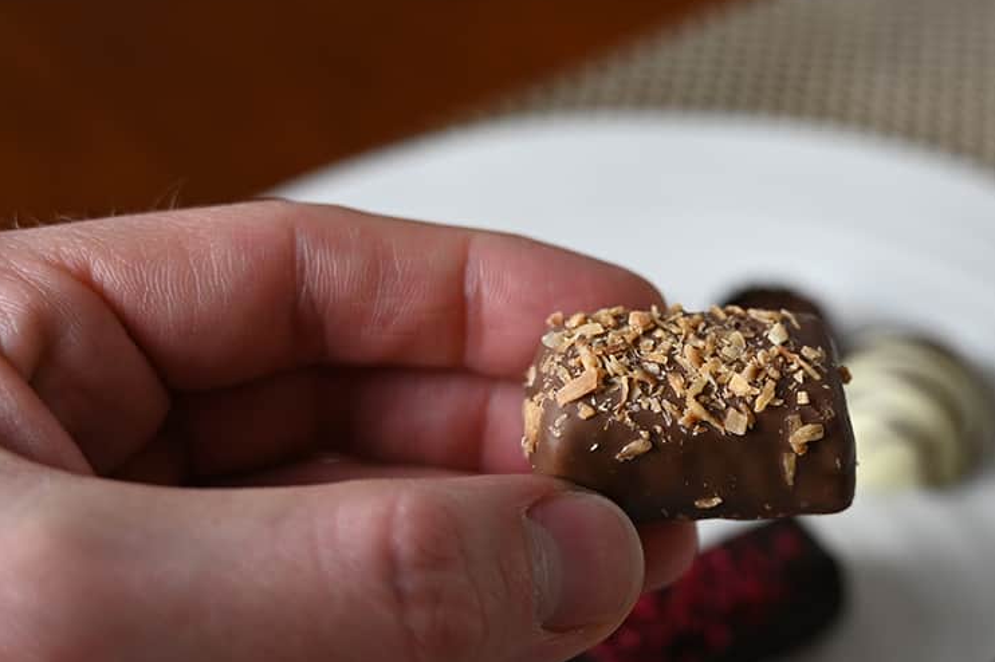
the rectangular chocolate piece at <693, 413> depth value:
19 cm
sensor-to-chocolate with red sprinkles at <688, 641> distance:
25 cm
the chocolate with red sprinkles at <688, 641>–the spot at pixel <136, 536> distance:
9 cm
the spot at pixel <136, 536> camera range:
17 cm
the spot at pixel <932, 500> depth value:
27 cm
less depth (the spot at pixel <409, 617> vs the spot at pixel <188, 353>):
the spot at pixel <409, 617>
spatial distance the rectangular chocolate piece at <693, 413> to the spot at pixel <409, 617>:
3 cm
